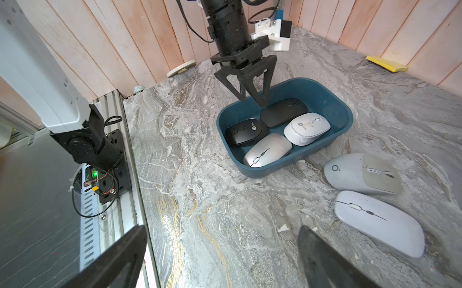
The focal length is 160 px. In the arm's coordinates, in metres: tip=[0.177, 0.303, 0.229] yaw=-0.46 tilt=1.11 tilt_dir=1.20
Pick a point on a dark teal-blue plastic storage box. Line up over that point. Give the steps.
Dark teal-blue plastic storage box: pixel (272, 168)
Going straight down, the gripper lands at: (245, 257)
Gap right in the picture ≈ 0.062 m
Gap up in the picture ≈ 0.127 m
Picture right, in the arm's axes = (cos(yaw), sin(yaw)) = (cos(-0.46), sin(-0.46)) = (0.896, -0.444)
Picture up, in the arm's axes = (-sin(yaw), cos(yaw)) = (0.444, 0.896)
Move = gap right × picture right + gap up × picture up = 0.062 × (0.896, -0.444) + 0.127 × (0.444, 0.896) = (0.112, 0.086) m
Target = tip + move = (0.177, 0.303) + (0.112, 0.086) = (0.289, 0.389) m
Distance to move = √(0.112² + 0.086²) = 0.141 m
Lined up already (within 0.02 m)? 0.141 ≥ 0.02, so no
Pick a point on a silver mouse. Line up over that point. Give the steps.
Silver mouse: pixel (269, 149)
Going straight down, the gripper lands at: (245, 257)
Gap right in the picture ≈ 0.064 m
Gap up in the picture ≈ 0.173 m
Picture right, in the arm's axes = (cos(yaw), sin(yaw)) = (cos(-0.46), sin(-0.46)) = (0.896, -0.444)
Picture up, in the arm's axes = (-sin(yaw), cos(yaw)) = (0.444, 0.896)
Move = gap right × picture right + gap up × picture up = 0.064 × (0.896, -0.444) + 0.173 × (0.444, 0.896) = (0.134, 0.127) m
Target = tip + move = (0.177, 0.303) + (0.134, 0.127) = (0.311, 0.430) m
Distance to move = √(0.134² + 0.127²) = 0.185 m
Lined up already (within 0.02 m)? 0.185 ≥ 0.02, so no
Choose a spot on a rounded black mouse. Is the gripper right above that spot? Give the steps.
Rounded black mouse: pixel (246, 132)
Going straight down, the gripper lands at: (245, 257)
Gap right in the picture ≈ 0.021 m
Gap up in the picture ≈ 0.219 m
Picture right, in the arm's axes = (cos(yaw), sin(yaw)) = (cos(-0.46), sin(-0.46)) = (0.896, -0.444)
Picture up, in the arm's axes = (-sin(yaw), cos(yaw)) = (0.444, 0.896)
Move = gap right × picture right + gap up × picture up = 0.021 × (0.896, -0.444) + 0.219 × (0.444, 0.896) = (0.116, 0.187) m
Target = tip + move = (0.177, 0.303) + (0.116, 0.187) = (0.293, 0.490) m
Distance to move = √(0.116² + 0.187²) = 0.220 m
Lined up (within 0.02 m)? 0.220 ≥ 0.02, so no
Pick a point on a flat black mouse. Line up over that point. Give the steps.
Flat black mouse: pixel (285, 112)
Going straight down, the gripper lands at: (245, 257)
Gap right in the picture ≈ 0.117 m
Gap up in the picture ≈ 0.270 m
Picture right, in the arm's axes = (cos(yaw), sin(yaw)) = (cos(-0.46), sin(-0.46)) = (0.896, -0.444)
Picture up, in the arm's axes = (-sin(yaw), cos(yaw)) = (0.444, 0.896)
Move = gap right × picture right + gap up × picture up = 0.117 × (0.896, -0.444) + 0.270 × (0.444, 0.896) = (0.225, 0.190) m
Target = tip + move = (0.177, 0.303) + (0.225, 0.190) = (0.402, 0.493) m
Distance to move = √(0.225² + 0.190²) = 0.294 m
Lined up already (within 0.02 m)? 0.294 ≥ 0.02, so no
